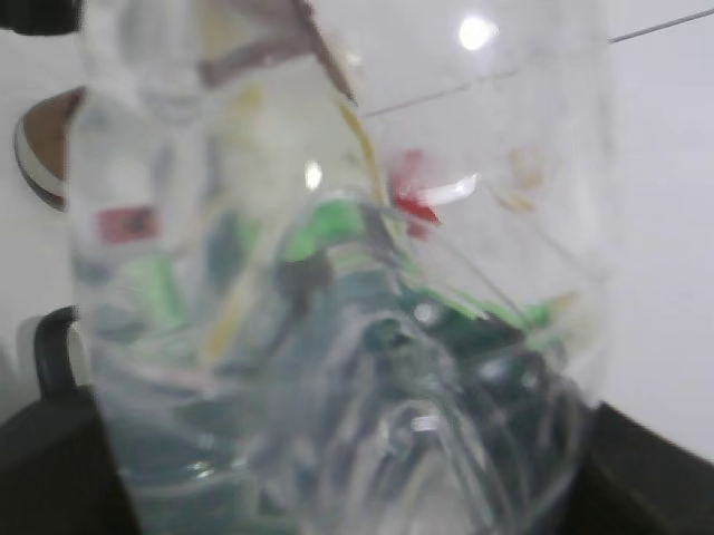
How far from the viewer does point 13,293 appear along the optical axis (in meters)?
0.219

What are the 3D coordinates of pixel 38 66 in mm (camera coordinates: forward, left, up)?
(258, 150, 85)

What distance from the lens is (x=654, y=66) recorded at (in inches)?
17.00

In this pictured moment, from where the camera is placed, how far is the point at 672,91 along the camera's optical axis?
16.73 inches

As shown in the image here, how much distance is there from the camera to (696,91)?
0.419 meters

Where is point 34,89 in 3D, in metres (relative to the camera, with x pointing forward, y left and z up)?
(0.252, 0.148, 0.072)

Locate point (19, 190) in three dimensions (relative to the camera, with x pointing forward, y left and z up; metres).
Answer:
(0.232, 0.143, 0.024)

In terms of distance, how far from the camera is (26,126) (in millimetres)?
216

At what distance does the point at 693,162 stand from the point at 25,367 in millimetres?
445

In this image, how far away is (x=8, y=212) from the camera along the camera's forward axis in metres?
0.225

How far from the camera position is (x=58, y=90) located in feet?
0.869

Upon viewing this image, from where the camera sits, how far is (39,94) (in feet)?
0.833

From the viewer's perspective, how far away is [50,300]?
235 millimetres
